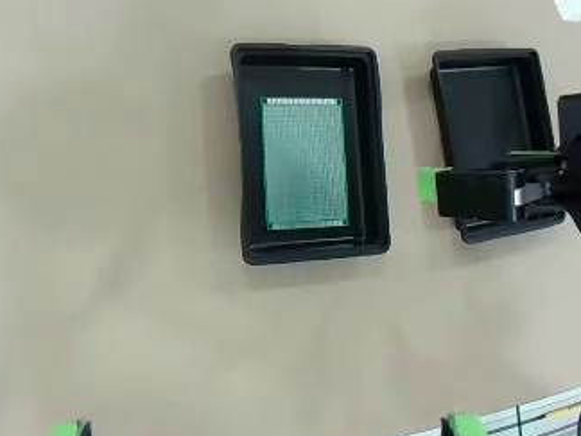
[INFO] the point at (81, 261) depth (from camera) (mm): 526
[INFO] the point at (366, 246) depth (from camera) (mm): 580
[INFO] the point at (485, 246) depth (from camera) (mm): 654
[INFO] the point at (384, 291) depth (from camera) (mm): 617
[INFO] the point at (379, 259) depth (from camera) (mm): 615
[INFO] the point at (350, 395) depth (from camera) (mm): 604
